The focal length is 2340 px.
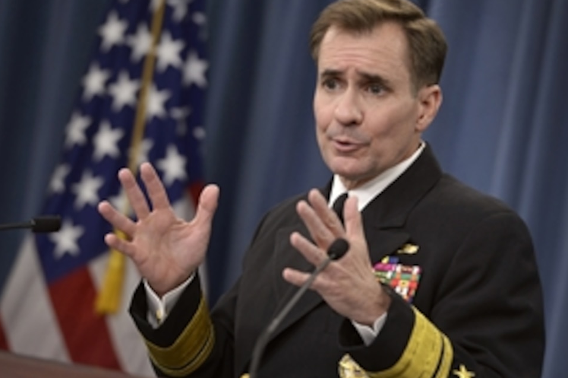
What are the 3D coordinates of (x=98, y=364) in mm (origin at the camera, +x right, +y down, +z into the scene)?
(-686, 647, 8637)

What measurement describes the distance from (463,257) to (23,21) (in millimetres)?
5418

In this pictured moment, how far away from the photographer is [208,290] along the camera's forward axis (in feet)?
28.2

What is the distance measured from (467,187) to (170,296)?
73 centimetres

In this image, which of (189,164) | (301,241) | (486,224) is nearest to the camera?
(301,241)

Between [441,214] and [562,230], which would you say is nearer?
[441,214]

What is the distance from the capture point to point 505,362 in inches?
173

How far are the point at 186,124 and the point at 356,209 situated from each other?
477 cm

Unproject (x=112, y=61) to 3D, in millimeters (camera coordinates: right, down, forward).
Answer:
(-651, -486, 8888)

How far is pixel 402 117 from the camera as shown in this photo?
504 centimetres

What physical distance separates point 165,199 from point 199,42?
4254mm

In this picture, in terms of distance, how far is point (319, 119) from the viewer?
16.7 feet

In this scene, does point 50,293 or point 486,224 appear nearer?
point 486,224

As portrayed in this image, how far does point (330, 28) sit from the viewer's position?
17.0ft

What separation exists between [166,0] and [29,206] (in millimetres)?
1185

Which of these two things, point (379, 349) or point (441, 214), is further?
point (441, 214)

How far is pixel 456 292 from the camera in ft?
14.8

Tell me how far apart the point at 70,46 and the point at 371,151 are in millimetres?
4710

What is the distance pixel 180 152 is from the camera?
8.62m

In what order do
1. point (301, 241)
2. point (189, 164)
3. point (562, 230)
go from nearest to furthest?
point (301, 241) < point (562, 230) < point (189, 164)

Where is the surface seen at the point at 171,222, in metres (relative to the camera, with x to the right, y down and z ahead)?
(-0.22, 0.07, 4.58)

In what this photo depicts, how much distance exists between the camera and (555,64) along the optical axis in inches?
294

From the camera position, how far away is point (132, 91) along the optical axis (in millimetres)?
8826
